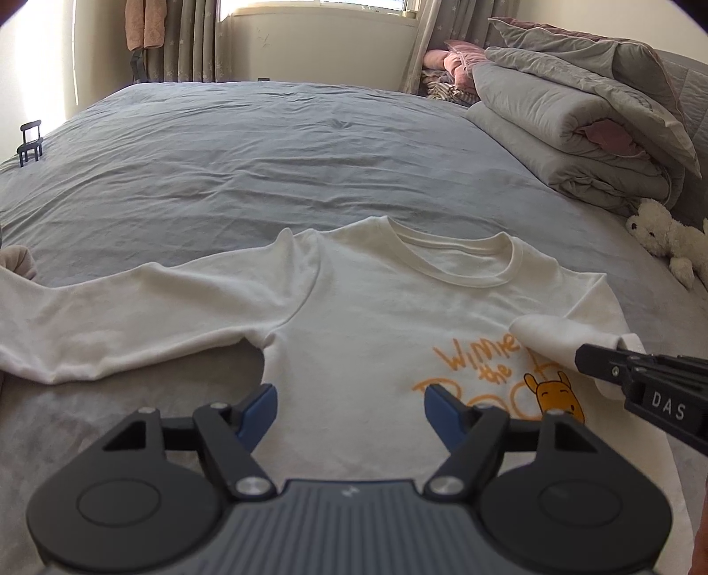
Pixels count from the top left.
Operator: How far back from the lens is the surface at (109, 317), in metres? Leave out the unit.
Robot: 0.215
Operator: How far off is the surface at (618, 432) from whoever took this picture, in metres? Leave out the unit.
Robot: 0.192
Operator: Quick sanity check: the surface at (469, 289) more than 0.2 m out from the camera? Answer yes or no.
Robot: Yes.
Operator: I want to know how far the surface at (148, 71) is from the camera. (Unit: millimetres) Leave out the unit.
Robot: 1575
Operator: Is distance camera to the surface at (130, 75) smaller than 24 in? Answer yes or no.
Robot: No.
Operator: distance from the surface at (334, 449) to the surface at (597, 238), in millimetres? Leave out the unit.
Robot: 557
